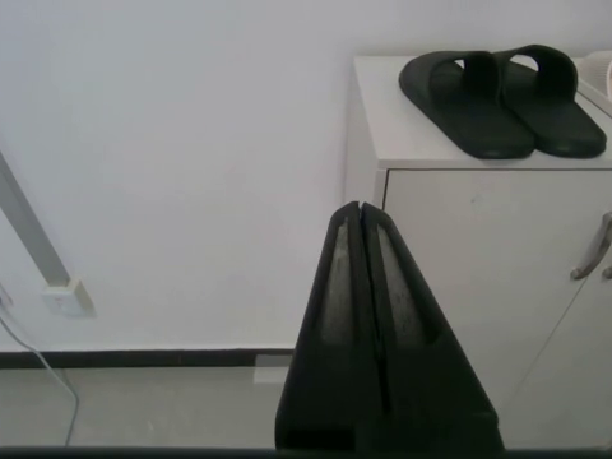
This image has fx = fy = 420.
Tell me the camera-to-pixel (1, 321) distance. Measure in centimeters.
79.0 cm
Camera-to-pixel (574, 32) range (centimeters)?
49.4 cm
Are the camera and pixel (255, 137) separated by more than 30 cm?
yes
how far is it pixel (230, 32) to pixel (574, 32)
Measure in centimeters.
41.5 cm
